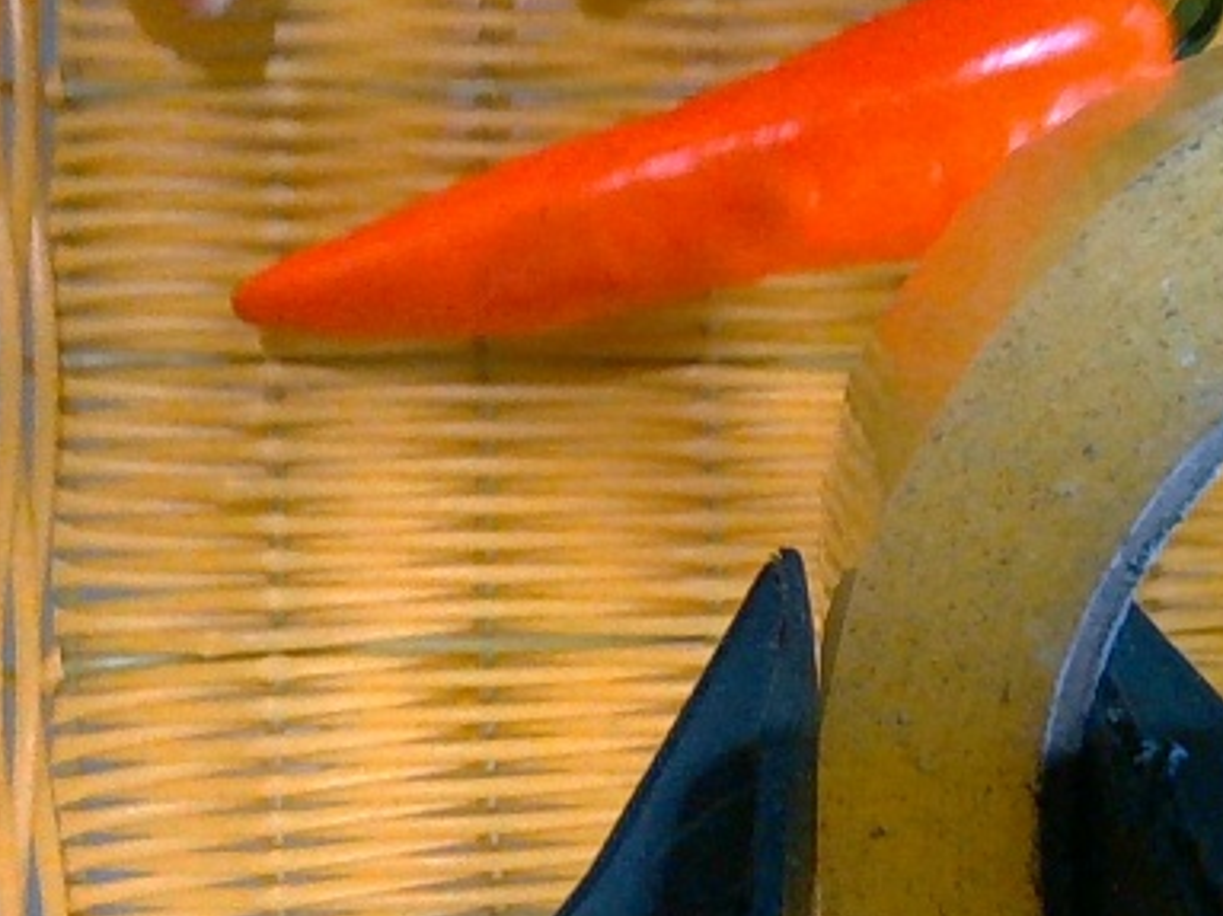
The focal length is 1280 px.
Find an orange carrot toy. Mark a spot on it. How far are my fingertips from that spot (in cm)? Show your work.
Where the fingertips would meet: pixel (914, 601), depth ≈ 10.2 cm
Orange carrot toy: pixel (838, 157), depth ≈ 18.3 cm
Forward = object depth - fingertip depth = 18.3 - 10.2 = 8.1 cm
Right of the fingertips ≈ -0.4 cm
Down from the fingertips ≈ -4.6 cm
Total distance = √(forward² + right² + down²) = √(8.1² + (-0.4)² + (-4.6)²) = 9.3 cm
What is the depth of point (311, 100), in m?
0.203
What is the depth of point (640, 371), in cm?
20.9
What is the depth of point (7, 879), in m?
0.182
